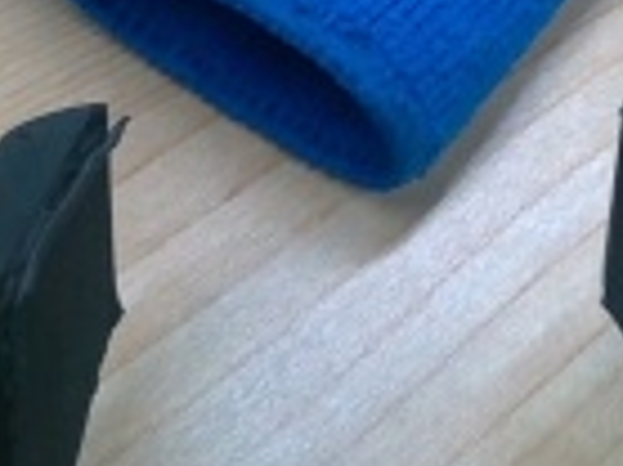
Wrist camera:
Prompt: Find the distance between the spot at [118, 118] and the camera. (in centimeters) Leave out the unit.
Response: 13.9

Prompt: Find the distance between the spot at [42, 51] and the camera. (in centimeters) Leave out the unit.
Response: 14.3

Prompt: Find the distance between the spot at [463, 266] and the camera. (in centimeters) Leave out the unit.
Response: 13.2

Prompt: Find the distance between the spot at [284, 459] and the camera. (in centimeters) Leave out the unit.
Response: 12.0

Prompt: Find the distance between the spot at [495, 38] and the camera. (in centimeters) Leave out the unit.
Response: 13.1

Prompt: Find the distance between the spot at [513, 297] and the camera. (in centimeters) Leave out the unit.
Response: 13.1

